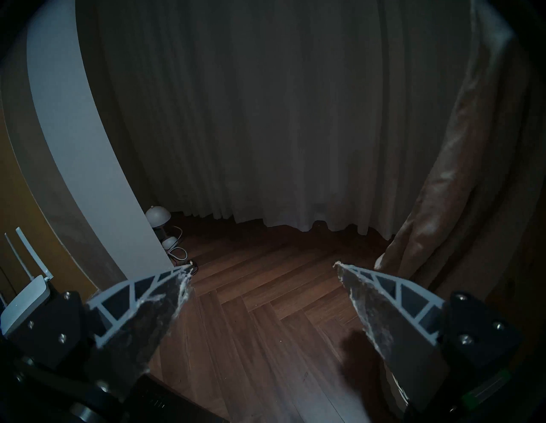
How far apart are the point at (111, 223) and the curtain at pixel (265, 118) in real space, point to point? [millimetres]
About 871 millimetres.
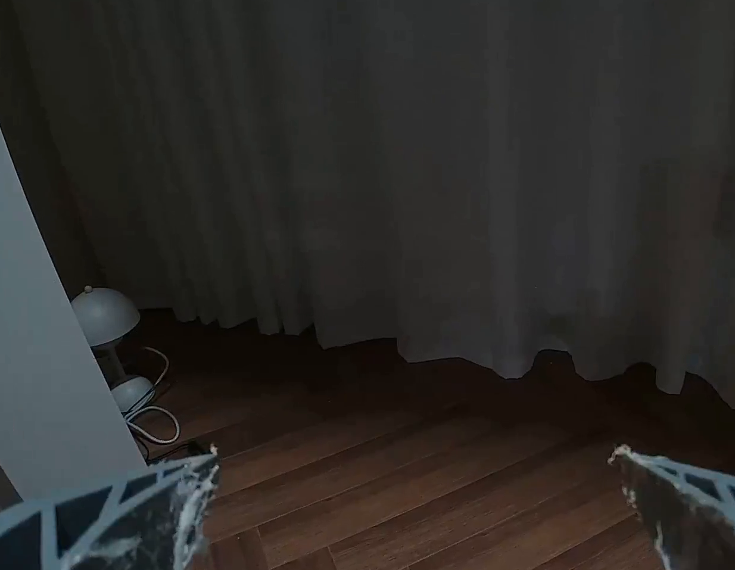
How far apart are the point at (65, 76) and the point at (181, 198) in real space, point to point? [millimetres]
About 475 millimetres.
